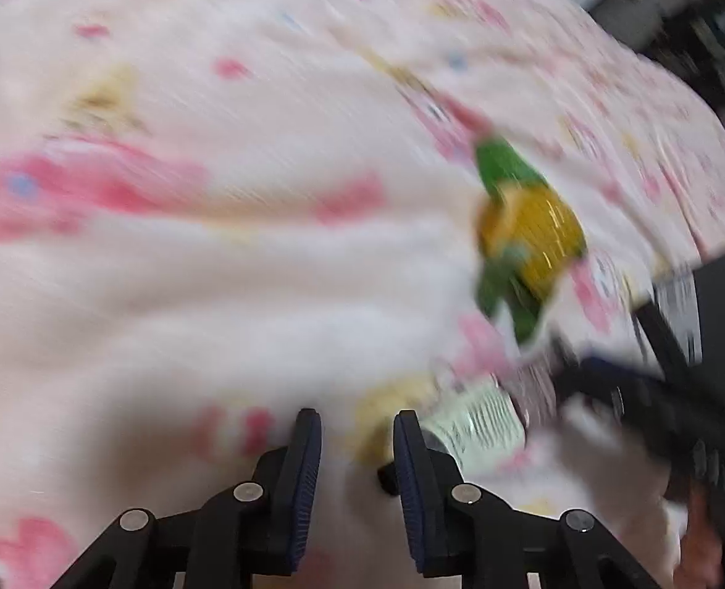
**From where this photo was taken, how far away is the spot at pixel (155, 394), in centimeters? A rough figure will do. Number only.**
9

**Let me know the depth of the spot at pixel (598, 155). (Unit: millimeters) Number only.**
305

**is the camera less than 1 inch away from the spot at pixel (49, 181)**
no

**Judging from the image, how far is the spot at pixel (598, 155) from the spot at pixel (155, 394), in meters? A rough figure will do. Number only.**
0.40

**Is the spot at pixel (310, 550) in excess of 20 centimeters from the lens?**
no

